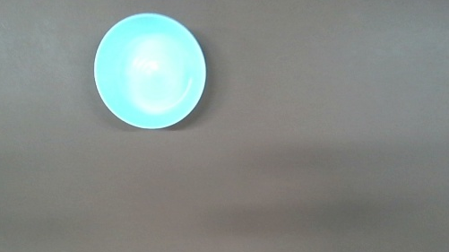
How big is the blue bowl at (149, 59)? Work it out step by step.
Real size ≈ 12.5 cm
Edge pixels: (109, 30), (190, 111)
Size in pixels = √((190 − 109)² + (111 − 30)²) = 115 px
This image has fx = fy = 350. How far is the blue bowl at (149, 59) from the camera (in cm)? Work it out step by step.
Distance from the camera = focal length × real size / size in pixels = 350 × 12.5 / 115 = 38.0 cm
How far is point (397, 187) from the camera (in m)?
0.453
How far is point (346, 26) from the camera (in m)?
0.410
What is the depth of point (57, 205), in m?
0.450
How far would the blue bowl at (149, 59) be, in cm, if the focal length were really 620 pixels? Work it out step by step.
Distance from the camera = focal length × real size / size in pixels = 620 × 12.5 / 115 = 67.4 cm
